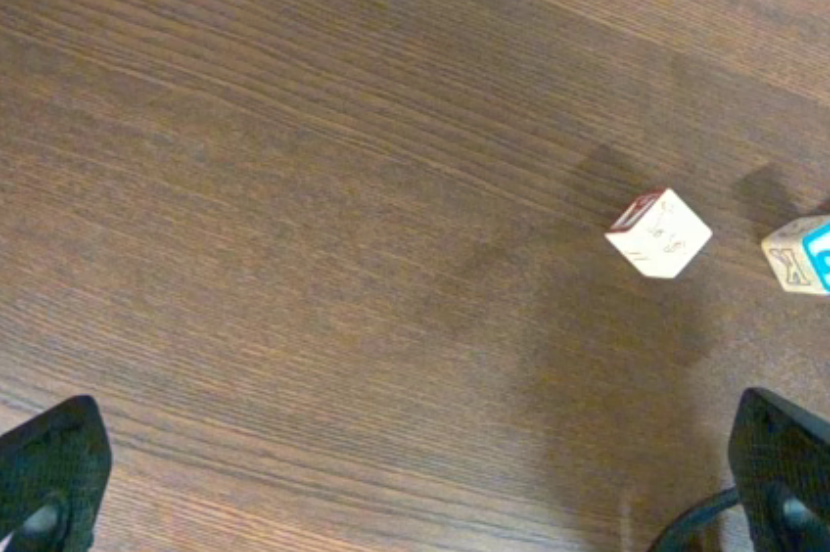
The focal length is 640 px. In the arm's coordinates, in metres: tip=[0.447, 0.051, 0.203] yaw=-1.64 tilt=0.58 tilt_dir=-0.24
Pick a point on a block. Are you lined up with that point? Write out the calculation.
Block: pixel (660, 233)
Spot straight below the gripper: (372, 325)
Offset right in the image ≈ 0.131 m
Offset up in the image ≈ 0.044 m
Image right, in the arm's axes = (cos(yaw), sin(yaw)) = (cos(-1.64), sin(-1.64)) = (-0.069, -0.998)
Image up, in the arm's axes = (-sin(yaw), cos(yaw)) = (0.998, -0.069)
Move = offset right * image right + offset up * image up = 0.131 * (-0.069, -0.998) + 0.044 * (0.998, -0.069) = (0.035, -0.134) m
Goal = tip + move = (0.447, 0.051) + (0.035, -0.134) = (0.482, -0.083) m
Length of the move = sqrt(0.035^2 + (-0.134)^2) = 0.138 m
Lined up (within 0.02 m)? 0.138 >= 0.02, so no
